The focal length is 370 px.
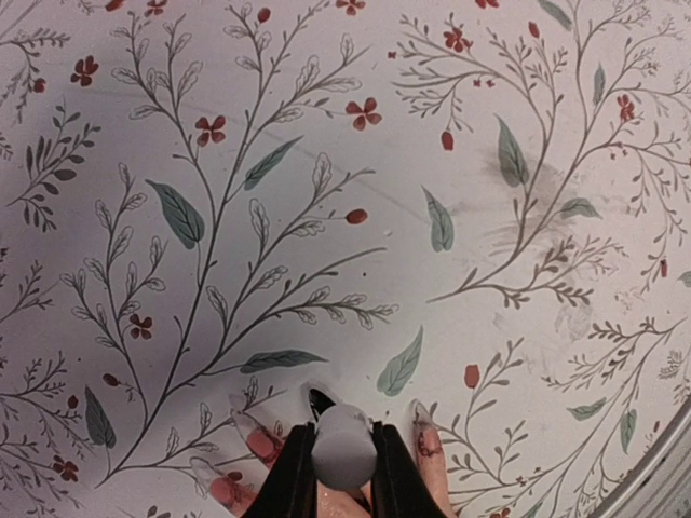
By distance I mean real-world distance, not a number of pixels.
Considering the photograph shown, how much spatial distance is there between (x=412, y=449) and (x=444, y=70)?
0.167 m

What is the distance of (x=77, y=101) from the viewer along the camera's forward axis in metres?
0.132

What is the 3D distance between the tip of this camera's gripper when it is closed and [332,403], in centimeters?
4.7

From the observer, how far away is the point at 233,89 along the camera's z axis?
0.136m

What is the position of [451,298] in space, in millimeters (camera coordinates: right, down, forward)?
(45, 18, 145)

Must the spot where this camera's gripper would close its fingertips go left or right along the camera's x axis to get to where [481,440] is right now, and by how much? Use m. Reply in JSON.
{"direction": "right", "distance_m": 0.064}

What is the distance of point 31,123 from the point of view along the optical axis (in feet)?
0.428

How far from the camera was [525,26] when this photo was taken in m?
0.142

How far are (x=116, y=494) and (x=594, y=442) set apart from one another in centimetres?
26.1

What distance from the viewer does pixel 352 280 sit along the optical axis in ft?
0.467

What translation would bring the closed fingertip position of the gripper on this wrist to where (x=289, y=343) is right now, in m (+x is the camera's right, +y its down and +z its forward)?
(-0.021, -0.016, 0.048)

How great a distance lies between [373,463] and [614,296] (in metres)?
0.154

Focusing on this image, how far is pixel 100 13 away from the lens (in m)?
0.130

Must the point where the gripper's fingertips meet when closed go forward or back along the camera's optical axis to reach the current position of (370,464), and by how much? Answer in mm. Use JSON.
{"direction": "back", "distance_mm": 22}

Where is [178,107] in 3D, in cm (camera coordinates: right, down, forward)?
(-6.8, -6.1, 13.5)

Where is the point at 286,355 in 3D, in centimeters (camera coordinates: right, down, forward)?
(-2.2, 4.1, 14.2)

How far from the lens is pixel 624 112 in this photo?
147mm

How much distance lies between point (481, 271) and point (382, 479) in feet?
0.332

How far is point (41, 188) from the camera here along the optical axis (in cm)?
13.2

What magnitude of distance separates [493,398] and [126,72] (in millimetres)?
222

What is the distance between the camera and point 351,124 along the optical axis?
14.0 cm

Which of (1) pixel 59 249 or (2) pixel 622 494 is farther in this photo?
(2) pixel 622 494

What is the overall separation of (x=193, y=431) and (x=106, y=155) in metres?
0.127
